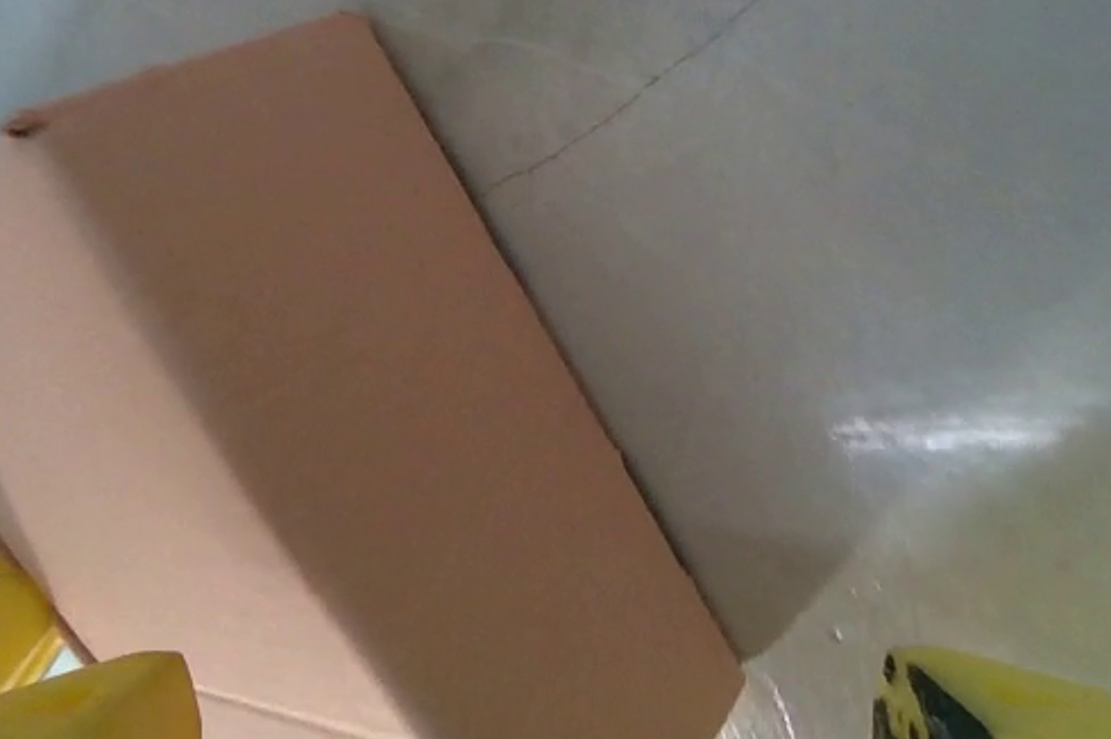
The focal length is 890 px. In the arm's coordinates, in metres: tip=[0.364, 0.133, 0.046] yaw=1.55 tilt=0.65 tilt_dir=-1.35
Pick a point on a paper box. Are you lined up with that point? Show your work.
Paper box: pixel (227, 363)
Where the gripper would land if lowered straight down: (647, 558)
Gap right in the picture: about -0.032 m
Gap up in the picture: about 0.032 m
Picture right, in the arm's axes = (cos(yaw), sin(yaw)) = (cos(1.55), sin(1.55)) = (0.021, 1.000)
Picture up, in the arm's axes = (-sin(yaw), cos(yaw)) = (-1.000, 0.021)
Move = gap right * picture right + gap up * picture up = -0.032 * (0.021, 1.000) + 0.032 * (-1.000, 0.021) = (-0.033, -0.031) m
Target = tip + move = (0.364, 0.133) + (-0.033, -0.031) = (0.331, 0.102) m
Length of the move = sqrt((-0.033)^2 + (-0.031)^2) = 0.045 m
Lined up (within 0.02 m)? 0.045 >= 0.02, so no
